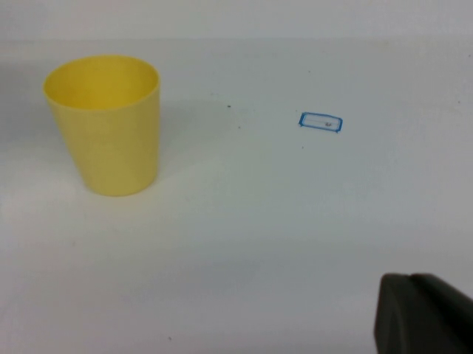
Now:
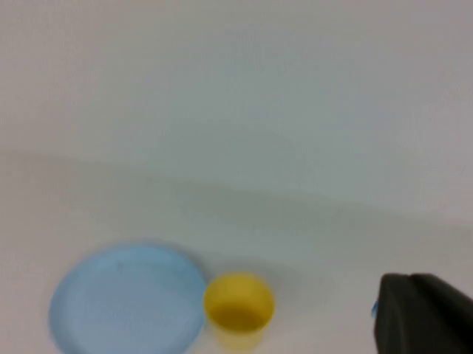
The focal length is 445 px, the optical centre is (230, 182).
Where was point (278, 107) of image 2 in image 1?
out of view
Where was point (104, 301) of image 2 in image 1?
out of view
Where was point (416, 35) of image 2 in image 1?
out of view
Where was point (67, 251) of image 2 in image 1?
out of view
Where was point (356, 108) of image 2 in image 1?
out of view
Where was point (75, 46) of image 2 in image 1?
out of view
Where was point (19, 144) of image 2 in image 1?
out of view
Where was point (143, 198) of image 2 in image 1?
out of view
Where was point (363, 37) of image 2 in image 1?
out of view
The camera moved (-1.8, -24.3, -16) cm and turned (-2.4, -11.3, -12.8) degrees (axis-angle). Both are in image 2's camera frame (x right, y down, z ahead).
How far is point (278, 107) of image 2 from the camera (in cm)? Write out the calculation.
Match in image 1: out of view, so can't triangulate
Estimated depth ≈ 61.0 cm
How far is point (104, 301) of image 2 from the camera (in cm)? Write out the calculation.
Match in image 1: out of view, so can't triangulate
Estimated depth ≈ 55.5 cm
